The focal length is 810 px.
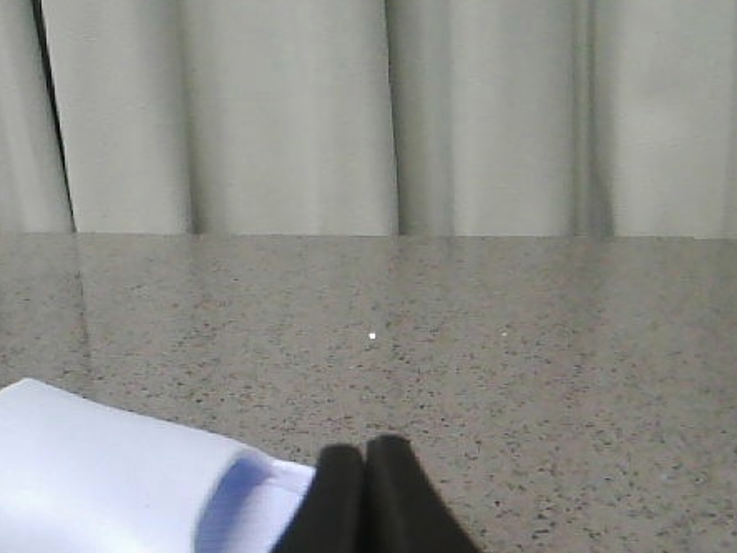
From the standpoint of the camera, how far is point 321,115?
2.040 ft

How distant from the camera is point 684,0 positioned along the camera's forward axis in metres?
0.581

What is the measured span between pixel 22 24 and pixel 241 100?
171 mm

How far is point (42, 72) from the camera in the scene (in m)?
0.636

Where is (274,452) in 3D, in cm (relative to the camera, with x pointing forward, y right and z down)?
(33.6, -3.9, 7.3)

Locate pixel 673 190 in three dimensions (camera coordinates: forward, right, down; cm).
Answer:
(62.1, 23.2, -6.6)

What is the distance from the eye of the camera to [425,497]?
3.71 inches

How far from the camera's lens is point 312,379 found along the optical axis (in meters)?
0.400

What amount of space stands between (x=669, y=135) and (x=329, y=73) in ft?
0.848

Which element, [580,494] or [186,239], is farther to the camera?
[186,239]

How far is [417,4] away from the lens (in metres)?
0.612

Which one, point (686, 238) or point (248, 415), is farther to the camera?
point (686, 238)

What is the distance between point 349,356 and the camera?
0.425m

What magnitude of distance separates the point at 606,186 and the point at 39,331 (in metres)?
0.430

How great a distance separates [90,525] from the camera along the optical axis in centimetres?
21.8

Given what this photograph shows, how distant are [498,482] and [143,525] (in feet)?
0.471

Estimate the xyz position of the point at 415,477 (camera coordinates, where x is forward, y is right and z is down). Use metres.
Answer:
(0.100, 0.006, 0.025)

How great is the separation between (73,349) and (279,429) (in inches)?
5.94

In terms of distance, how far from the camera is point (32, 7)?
24.56 inches

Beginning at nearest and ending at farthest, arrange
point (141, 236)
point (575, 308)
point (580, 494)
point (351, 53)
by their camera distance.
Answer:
1. point (580, 494)
2. point (575, 308)
3. point (351, 53)
4. point (141, 236)

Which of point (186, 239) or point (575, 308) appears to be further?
point (186, 239)

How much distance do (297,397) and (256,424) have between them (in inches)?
1.17

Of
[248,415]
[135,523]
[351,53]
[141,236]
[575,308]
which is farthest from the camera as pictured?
[141,236]
